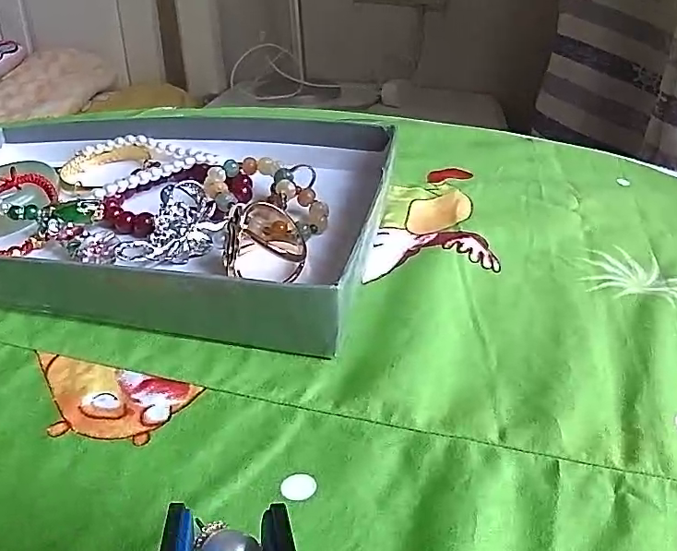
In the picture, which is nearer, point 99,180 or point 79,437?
point 79,437

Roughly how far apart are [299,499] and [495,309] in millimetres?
122

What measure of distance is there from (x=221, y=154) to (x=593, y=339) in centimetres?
24.2

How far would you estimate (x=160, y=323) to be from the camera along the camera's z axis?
211mm

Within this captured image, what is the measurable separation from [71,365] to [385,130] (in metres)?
0.215

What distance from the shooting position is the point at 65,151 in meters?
0.365

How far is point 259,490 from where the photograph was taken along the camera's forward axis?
157 millimetres

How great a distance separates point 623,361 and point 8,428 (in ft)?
0.776

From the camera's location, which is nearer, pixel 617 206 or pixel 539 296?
pixel 539 296

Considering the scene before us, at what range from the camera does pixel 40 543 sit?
13.4 centimetres

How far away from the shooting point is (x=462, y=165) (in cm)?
36.1

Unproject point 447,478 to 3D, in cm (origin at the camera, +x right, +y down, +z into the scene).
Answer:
(3.5, 5.9, 16.2)

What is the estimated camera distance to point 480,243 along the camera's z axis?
10.76 inches

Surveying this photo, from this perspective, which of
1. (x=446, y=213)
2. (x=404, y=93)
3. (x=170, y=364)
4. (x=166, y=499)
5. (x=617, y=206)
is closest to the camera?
(x=166, y=499)

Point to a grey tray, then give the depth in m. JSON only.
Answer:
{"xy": [127, 305], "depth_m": 0.208}

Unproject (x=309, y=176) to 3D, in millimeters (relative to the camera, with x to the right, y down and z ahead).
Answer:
(-16, -58, 333)

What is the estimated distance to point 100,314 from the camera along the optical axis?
21.4 cm

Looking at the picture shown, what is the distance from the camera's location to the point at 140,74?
3.618 ft
